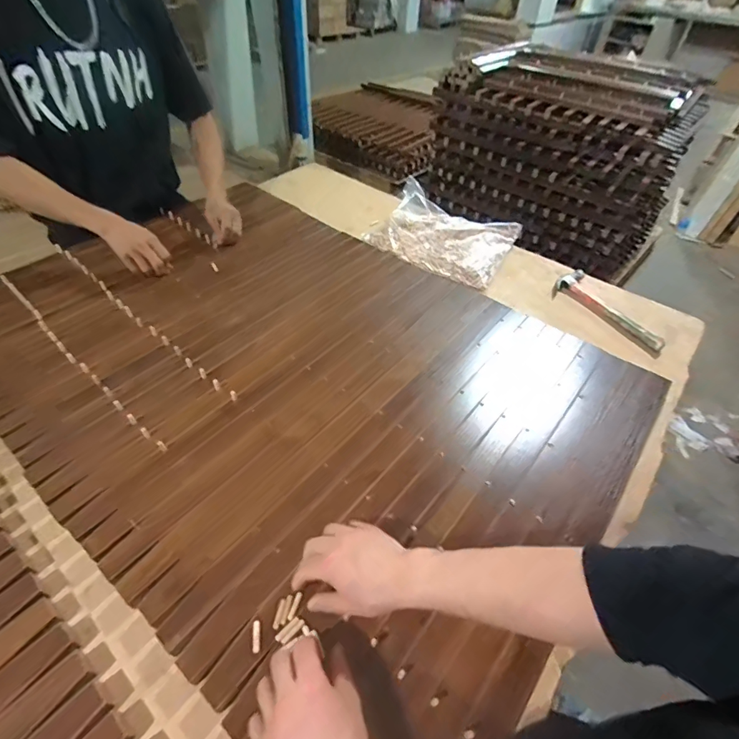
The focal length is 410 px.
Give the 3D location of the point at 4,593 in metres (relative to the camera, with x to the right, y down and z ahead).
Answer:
(-0.510, 0.313, 0.580)

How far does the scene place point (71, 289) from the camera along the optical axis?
82.8 cm

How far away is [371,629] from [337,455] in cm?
23.0

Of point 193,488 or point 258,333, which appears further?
point 258,333

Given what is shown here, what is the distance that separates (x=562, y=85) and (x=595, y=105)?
7.43 inches

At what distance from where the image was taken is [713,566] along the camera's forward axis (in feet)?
1.02

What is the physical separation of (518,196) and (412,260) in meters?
1.33

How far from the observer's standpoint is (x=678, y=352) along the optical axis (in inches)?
32.74

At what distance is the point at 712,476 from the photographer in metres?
1.57

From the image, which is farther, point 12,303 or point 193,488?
point 12,303

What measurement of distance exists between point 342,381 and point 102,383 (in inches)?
15.47

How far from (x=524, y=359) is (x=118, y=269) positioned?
842mm

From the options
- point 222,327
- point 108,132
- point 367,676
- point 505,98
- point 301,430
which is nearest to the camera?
point 367,676

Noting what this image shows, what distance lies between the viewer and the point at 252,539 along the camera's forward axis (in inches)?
21.41

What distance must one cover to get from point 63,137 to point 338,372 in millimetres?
752

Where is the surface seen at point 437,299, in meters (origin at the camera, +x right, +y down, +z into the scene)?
(0.139, -0.143, 0.854)

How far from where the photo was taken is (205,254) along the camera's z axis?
940mm

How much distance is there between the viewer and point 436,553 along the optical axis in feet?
1.38

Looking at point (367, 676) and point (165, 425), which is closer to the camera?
point (367, 676)

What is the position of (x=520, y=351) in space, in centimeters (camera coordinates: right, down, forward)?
(28.4, -3.4, 78.2)

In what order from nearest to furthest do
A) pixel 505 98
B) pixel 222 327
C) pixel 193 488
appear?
pixel 193 488
pixel 222 327
pixel 505 98

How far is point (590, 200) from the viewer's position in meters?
1.90

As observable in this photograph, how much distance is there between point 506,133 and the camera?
1.95 m
